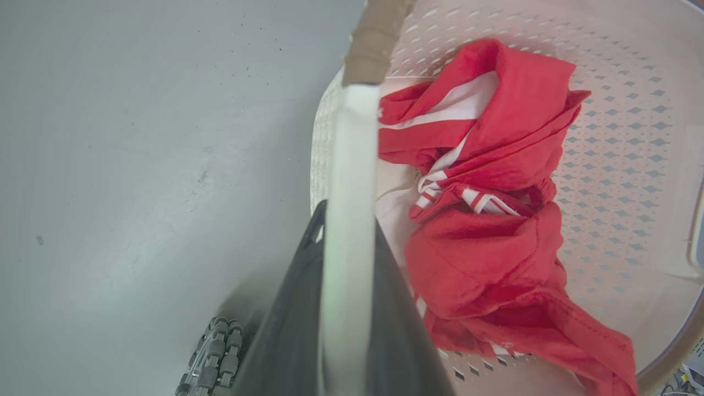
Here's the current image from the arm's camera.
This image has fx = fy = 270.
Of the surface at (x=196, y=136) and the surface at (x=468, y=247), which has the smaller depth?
Looks like the surface at (x=468, y=247).
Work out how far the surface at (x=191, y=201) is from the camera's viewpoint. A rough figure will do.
Somewhere near 410 mm.
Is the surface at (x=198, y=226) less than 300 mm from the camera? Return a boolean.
false
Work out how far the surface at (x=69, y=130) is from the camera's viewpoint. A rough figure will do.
Roughly 360 mm from the viewpoint.
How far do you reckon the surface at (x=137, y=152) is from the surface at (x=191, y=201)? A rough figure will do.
Best guess: 102 mm.
